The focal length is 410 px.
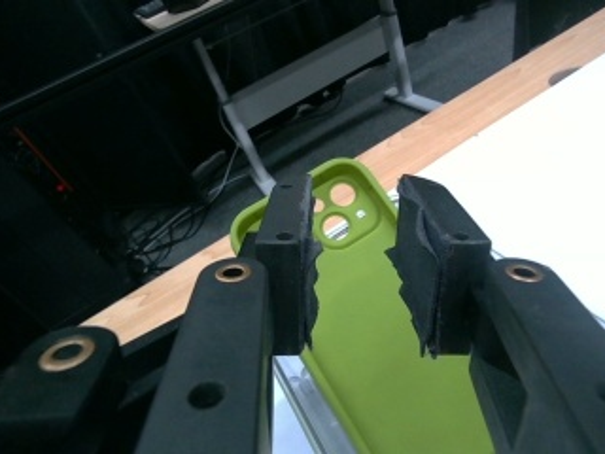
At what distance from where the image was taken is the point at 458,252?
78mm

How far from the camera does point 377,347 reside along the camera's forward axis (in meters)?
0.181

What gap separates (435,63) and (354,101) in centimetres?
44.8

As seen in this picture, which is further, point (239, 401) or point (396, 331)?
point (396, 331)

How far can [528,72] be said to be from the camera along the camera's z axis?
43.2cm

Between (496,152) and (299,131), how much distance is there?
1.644 meters

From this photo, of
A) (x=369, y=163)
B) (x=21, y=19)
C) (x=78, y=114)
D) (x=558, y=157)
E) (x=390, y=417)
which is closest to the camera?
(x=390, y=417)

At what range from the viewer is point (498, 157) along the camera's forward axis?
0.318m

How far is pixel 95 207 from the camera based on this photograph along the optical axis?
1.636 metres

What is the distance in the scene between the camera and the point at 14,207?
3.561ft

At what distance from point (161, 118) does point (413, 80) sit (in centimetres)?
114.8

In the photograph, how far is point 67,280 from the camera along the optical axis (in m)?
1.213

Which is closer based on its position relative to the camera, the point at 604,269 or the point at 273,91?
the point at 604,269

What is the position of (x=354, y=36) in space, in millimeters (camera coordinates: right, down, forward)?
(211, -761, 1628)

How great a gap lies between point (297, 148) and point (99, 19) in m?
0.865

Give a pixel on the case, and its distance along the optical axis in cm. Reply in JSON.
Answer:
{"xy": [373, 360], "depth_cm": 18.0}

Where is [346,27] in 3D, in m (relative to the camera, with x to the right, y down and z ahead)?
(0.198, -0.877, 1.788)

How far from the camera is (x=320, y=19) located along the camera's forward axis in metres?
1.758
